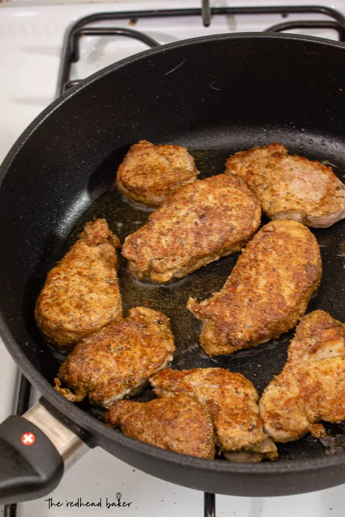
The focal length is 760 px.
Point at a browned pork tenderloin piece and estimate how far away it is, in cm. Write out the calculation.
Location: (193, 229)
Edges: (129, 266), (253, 195)
Size in pixels = sqrt((253 - 129)^2 + (266 - 195)^2) = 143 px
Physical size: about 10.0 cm
Distance from the camera = focal length * physical size / size in pixels = 760 * 10.0 / 143 = 53.1 cm
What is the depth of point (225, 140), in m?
0.610
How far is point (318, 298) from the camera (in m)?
0.526
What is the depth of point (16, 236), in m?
0.519
